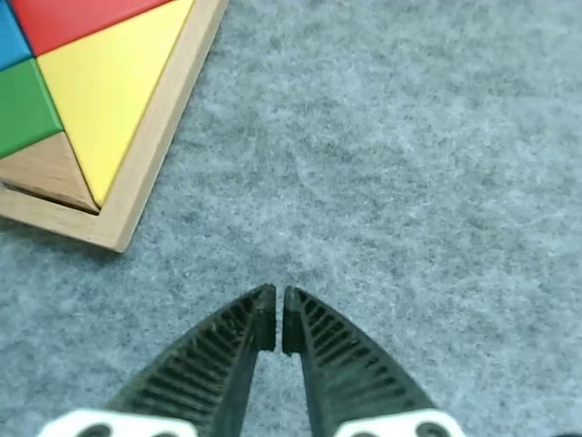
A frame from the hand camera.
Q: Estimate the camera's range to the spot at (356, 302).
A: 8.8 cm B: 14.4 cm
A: B
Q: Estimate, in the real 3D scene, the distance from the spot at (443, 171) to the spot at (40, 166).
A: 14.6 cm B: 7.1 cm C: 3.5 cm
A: A
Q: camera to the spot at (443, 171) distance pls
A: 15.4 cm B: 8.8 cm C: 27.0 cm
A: A
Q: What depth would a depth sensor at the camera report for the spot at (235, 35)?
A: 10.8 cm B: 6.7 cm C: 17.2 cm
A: C
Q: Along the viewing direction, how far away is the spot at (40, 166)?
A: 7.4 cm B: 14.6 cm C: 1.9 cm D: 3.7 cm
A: B
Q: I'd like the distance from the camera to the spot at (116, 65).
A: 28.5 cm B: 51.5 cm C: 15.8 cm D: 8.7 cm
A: C
